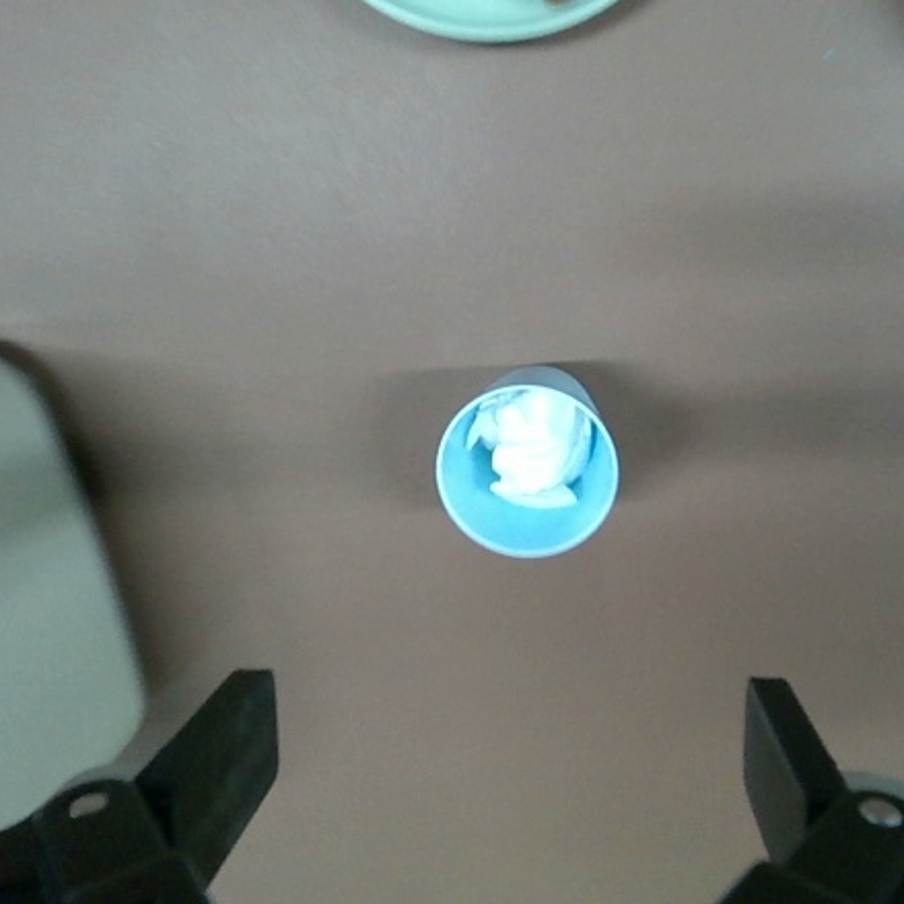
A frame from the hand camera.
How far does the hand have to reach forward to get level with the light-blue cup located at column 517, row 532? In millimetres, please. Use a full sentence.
To be level with the light-blue cup located at column 517, row 532, the gripper must still advance 199 mm.
